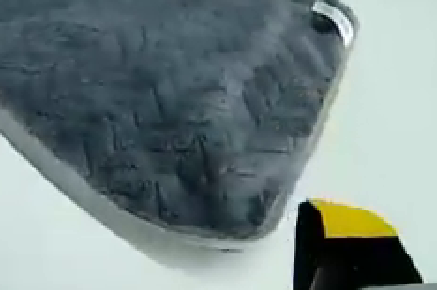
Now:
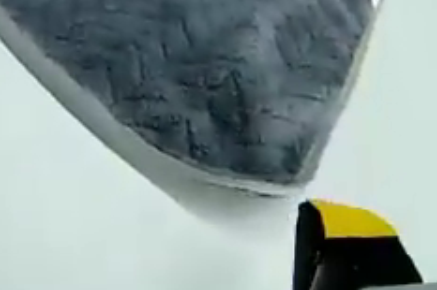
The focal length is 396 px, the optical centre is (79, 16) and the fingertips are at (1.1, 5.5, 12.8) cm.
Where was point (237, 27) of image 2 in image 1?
[205, 89]
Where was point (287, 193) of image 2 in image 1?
[245, 247]
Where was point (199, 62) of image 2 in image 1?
[169, 128]
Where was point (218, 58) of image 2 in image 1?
[186, 124]
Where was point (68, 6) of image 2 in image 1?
[44, 82]
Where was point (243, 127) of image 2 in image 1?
[210, 186]
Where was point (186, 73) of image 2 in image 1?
[156, 139]
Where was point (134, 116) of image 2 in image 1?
[108, 185]
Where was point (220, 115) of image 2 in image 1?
[188, 176]
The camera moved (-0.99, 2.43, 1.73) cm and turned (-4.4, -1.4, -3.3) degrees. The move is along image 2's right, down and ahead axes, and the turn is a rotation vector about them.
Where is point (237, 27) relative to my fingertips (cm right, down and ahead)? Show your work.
Same point in image 1: (205, 89)
Lens distortion: too large to triangulate
Estimated depth ≈ 21.0 cm
Right of the camera ≈ 8.9 cm
Down from the camera ≈ 0.6 cm
From the fingertips = (right, down, depth) − fingertips = (8.9, 0.6, 21.0) − (1.1, 5.5, 12.8) = (7.8, -4.9, 8.2) cm
Is that point where the fingertips would close? no
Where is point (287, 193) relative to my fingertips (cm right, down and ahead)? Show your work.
Same point in image 1: (245, 247)
Lens distortion: too large to triangulate
Estimated depth ≈ 13.7 cm
Right of the camera ≈ 8.7 cm
Down from the camera ≈ 7.4 cm
From the fingertips = (right, down, depth) − fingertips = (8.7, 7.4, 13.7) − (1.1, 5.5, 12.8) = (7.6, 1.9, 0.9) cm
Is that point where the fingertips would close? no
